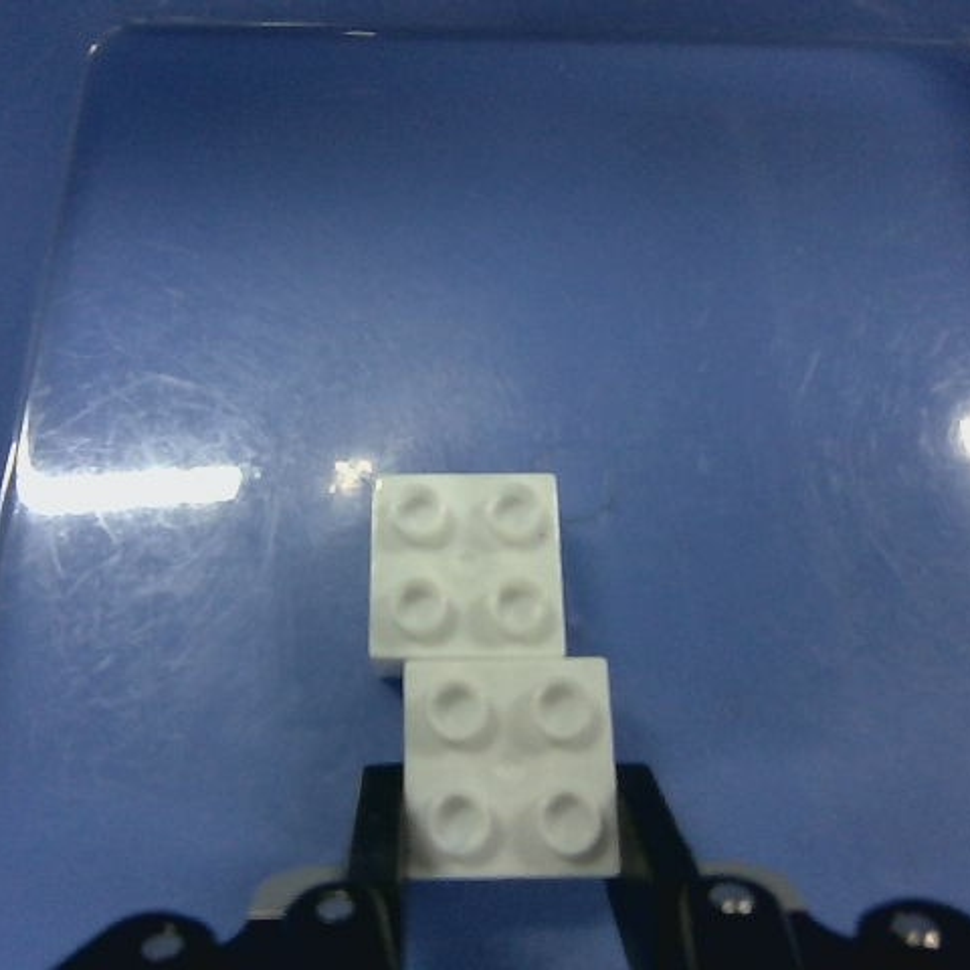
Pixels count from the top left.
Width-wise, the block near x=510, y=772 comes in at 3.2 centimetres.
From the viewpoint of this photo, the block near x=510, y=772 is 14.3 centimetres away.
